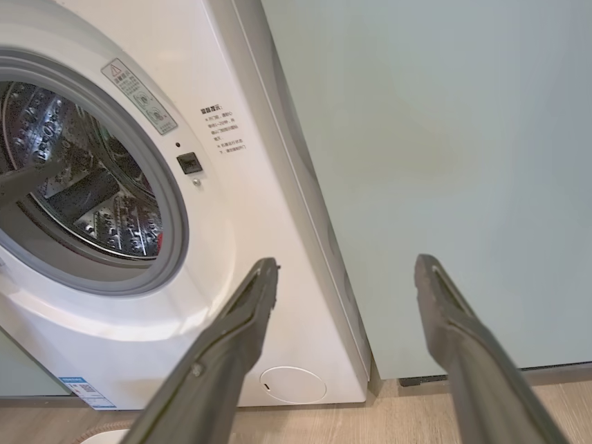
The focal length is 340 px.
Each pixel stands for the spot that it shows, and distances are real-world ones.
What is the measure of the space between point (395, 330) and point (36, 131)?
0.677 m

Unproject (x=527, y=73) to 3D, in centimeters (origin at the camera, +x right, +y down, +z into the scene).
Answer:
(19.9, -12.9, 25.9)

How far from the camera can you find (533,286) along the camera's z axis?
0.376 metres

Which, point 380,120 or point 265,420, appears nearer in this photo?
point 380,120

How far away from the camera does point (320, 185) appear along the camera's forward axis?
358 mm

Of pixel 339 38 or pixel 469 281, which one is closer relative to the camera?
pixel 339 38

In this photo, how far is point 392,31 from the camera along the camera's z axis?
26.7cm

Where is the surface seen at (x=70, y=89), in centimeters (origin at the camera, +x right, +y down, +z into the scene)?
(-23.0, -13.6, 36.8)

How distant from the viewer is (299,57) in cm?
29.3

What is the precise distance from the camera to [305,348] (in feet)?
1.656

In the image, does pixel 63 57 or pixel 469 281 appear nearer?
pixel 63 57

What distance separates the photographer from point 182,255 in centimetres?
48.2

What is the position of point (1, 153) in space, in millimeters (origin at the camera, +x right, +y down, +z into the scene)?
(-422, -99, 525)

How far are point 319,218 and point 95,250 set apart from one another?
0.419m

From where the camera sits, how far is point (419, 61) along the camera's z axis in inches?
10.78

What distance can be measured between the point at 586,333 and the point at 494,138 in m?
0.325

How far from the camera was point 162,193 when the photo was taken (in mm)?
418

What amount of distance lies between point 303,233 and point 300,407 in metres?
0.398

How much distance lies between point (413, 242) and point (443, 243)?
3.4 cm

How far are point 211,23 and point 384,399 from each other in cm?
60.6

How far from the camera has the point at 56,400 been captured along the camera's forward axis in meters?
0.903

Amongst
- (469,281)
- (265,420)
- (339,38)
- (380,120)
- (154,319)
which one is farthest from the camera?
(265,420)

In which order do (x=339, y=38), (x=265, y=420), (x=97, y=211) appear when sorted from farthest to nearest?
(x=97, y=211)
(x=265, y=420)
(x=339, y=38)
